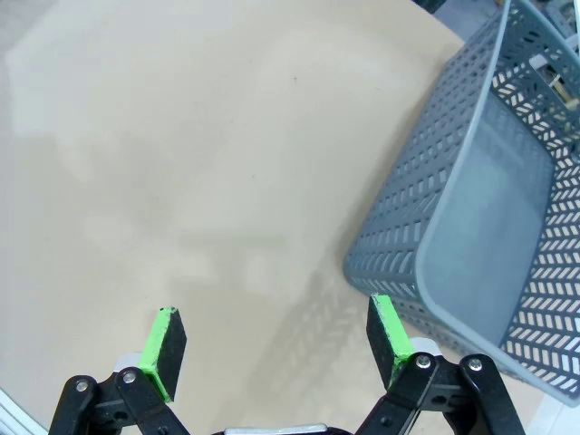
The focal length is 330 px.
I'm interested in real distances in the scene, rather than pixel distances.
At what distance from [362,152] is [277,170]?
7.6cm

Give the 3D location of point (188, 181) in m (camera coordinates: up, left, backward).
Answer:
(0.034, 0.078, -0.245)

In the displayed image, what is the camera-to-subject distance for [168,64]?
25.2cm

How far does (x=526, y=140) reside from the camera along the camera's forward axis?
12.60 inches

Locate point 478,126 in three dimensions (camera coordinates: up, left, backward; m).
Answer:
(0.107, -0.205, -0.304)

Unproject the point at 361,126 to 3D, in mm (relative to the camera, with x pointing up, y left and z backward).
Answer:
(88, -64, -279)

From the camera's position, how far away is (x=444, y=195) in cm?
14.6

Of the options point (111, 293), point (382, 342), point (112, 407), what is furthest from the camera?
point (111, 293)

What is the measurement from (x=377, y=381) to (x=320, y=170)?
0.613 feet

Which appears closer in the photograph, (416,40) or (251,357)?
(251,357)

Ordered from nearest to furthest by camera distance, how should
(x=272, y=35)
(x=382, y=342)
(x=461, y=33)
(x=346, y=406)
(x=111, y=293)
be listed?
(x=382, y=342), (x=111, y=293), (x=346, y=406), (x=272, y=35), (x=461, y=33)

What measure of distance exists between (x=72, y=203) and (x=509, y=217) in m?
0.420

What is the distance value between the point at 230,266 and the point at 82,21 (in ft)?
0.953

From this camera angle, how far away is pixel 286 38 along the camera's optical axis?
0.907 feet

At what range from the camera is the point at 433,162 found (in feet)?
0.614

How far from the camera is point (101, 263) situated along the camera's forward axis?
0.226m

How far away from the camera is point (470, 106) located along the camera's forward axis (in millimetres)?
168

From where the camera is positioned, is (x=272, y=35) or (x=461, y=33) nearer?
(x=272, y=35)

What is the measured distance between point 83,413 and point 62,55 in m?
0.315

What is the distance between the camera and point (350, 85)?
0.282m

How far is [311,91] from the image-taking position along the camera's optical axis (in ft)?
0.899

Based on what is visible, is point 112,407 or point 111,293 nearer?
point 112,407

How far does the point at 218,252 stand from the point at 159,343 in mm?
143
